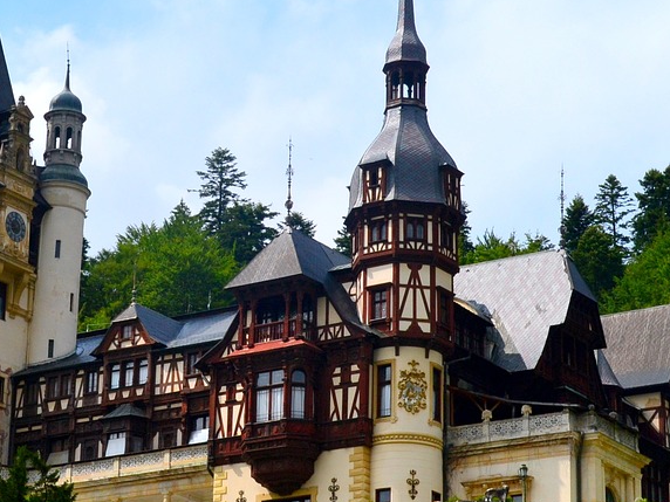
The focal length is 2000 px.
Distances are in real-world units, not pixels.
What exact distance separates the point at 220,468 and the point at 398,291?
7.41m

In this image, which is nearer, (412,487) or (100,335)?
(412,487)

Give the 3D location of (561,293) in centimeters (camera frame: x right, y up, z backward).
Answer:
(688, -128, -6162)

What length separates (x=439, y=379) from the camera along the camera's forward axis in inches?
2283

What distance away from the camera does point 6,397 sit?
2674 inches

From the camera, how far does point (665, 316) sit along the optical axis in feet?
223

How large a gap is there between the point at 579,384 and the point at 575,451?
20.4 ft

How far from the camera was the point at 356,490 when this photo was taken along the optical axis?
56394 mm

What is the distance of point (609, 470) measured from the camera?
188 feet

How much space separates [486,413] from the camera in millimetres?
58053

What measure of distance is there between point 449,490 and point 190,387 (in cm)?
1030

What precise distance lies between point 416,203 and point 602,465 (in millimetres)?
9294

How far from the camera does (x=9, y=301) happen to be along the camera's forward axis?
69.0 metres

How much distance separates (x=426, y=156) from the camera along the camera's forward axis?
60.8 meters

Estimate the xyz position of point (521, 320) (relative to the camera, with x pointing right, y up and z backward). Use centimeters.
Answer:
(569, -210, -6178)

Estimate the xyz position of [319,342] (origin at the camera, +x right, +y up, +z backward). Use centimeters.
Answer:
(-47, -266, -5836)

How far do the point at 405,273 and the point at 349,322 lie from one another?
7.33 feet

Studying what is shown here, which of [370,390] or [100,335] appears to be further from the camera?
[100,335]

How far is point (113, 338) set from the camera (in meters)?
65.8

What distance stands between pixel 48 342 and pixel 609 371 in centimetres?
1928

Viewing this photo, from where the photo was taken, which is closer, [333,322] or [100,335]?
[333,322]
